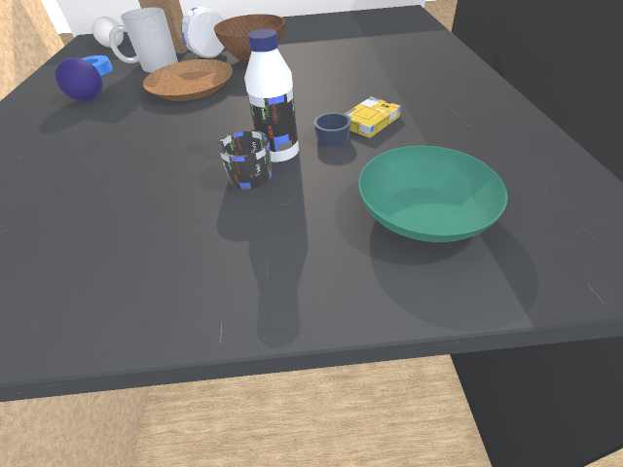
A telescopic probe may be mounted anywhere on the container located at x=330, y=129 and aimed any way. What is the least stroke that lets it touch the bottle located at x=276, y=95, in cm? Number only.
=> 2.5
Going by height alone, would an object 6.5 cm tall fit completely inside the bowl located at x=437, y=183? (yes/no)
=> no
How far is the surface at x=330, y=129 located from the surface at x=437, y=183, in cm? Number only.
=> 14.9
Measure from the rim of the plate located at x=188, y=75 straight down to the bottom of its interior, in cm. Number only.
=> 1.5
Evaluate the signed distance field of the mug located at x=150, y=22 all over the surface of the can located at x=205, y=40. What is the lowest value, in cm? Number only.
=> 2.0
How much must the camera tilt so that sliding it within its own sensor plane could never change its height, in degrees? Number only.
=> 44
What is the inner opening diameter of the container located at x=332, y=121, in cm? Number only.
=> 4.1
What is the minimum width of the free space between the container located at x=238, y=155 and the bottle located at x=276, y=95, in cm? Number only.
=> 0.7
